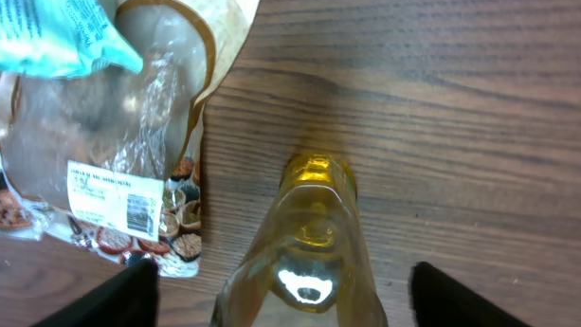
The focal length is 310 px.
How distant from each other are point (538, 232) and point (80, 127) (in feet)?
0.873

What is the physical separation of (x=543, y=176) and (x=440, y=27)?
4.02 inches

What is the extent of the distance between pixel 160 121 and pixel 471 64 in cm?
16.7

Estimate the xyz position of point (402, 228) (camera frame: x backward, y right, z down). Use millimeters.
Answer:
(-188, 69, 40)

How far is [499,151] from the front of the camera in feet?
0.558

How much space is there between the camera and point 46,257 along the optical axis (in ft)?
0.763

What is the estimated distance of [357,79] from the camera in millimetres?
172

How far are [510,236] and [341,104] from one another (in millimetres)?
128

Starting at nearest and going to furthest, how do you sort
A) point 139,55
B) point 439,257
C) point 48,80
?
point 139,55, point 48,80, point 439,257

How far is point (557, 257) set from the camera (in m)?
0.179

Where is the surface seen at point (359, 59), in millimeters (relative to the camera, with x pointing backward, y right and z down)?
(-169, 38, -58)

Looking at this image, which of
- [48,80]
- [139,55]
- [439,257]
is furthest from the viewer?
[439,257]

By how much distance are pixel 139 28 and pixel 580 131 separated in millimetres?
240

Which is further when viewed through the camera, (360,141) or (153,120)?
(360,141)

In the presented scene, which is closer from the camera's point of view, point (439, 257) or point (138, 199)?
point (138, 199)

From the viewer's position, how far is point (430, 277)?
0.083m

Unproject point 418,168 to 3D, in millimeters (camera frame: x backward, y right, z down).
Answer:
(-178, 75, 3)

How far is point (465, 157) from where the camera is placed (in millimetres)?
173

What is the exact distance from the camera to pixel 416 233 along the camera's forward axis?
0.188 meters

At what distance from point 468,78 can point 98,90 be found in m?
0.199

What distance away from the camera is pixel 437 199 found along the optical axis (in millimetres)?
181

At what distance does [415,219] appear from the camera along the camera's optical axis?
0.610ft
